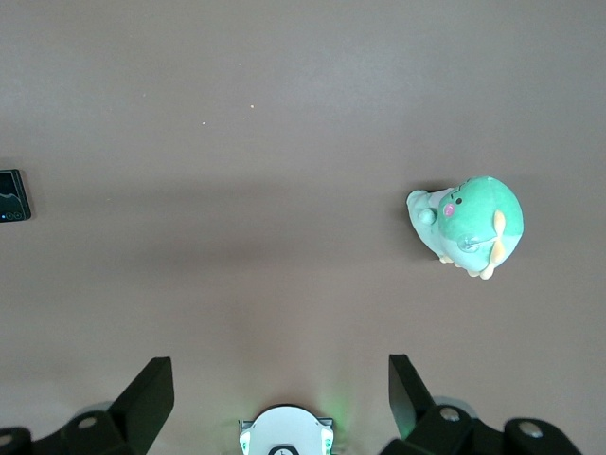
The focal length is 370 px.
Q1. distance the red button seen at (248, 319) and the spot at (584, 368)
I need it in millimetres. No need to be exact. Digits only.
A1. can't see any red button

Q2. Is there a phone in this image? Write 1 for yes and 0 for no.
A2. 1

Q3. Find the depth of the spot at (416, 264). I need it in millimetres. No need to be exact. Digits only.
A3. 644

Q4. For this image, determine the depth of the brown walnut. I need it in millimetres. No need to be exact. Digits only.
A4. not in view

